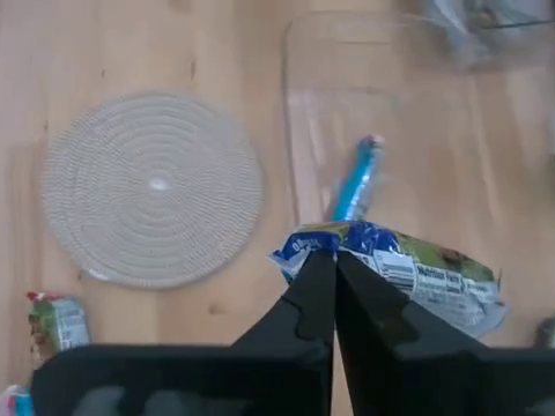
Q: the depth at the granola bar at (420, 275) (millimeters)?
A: 131 millimeters.
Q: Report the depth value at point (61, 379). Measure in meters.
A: 0.036 meters.
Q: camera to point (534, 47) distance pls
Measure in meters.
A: 0.472 meters.
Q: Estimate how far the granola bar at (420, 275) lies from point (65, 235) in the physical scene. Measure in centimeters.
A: 31.3 centimeters.
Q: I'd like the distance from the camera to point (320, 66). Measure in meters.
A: 0.418 meters.
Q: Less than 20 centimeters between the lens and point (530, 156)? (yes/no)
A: No.
